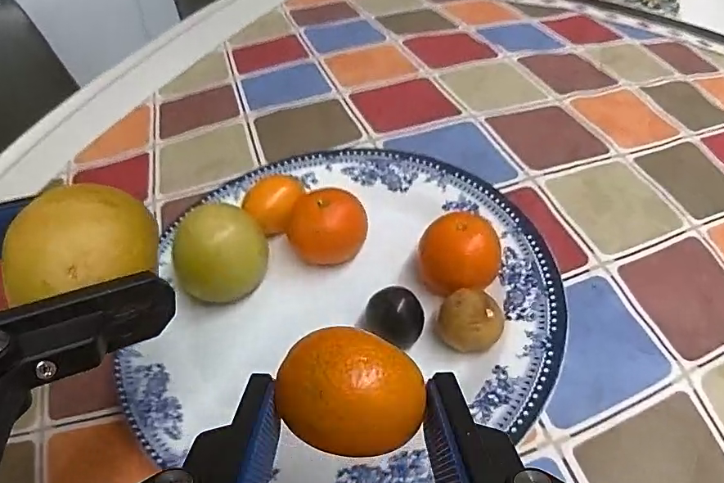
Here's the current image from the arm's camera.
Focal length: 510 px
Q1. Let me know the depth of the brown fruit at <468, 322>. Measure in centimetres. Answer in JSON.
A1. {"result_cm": 20.4}

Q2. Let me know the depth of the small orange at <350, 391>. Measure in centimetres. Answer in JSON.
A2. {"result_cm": 10.7}

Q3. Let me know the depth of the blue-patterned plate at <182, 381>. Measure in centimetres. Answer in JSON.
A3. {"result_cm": 21.8}

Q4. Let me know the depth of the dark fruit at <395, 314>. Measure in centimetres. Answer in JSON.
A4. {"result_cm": 21.4}

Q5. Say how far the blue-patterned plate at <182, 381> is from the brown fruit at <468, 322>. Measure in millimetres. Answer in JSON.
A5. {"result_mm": 130}

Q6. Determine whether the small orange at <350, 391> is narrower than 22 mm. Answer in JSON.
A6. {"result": false}

